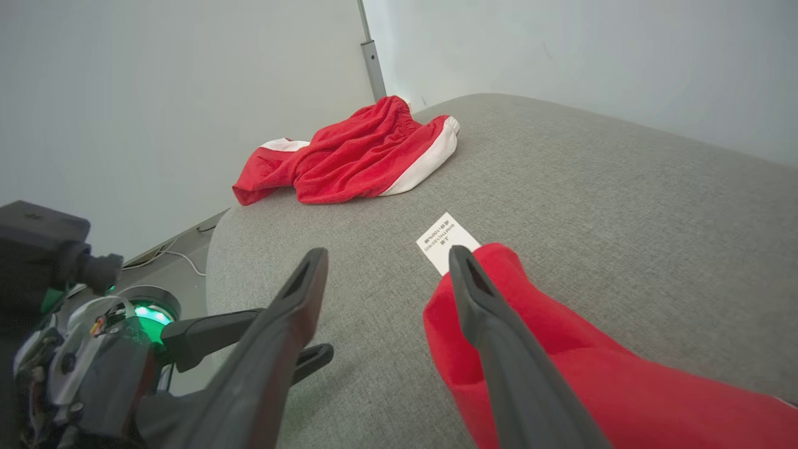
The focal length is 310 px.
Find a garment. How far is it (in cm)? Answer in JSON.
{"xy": [375, 153], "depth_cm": 31.8}
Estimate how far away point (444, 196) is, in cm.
26.6
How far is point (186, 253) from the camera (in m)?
1.10
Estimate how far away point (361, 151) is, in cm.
33.9
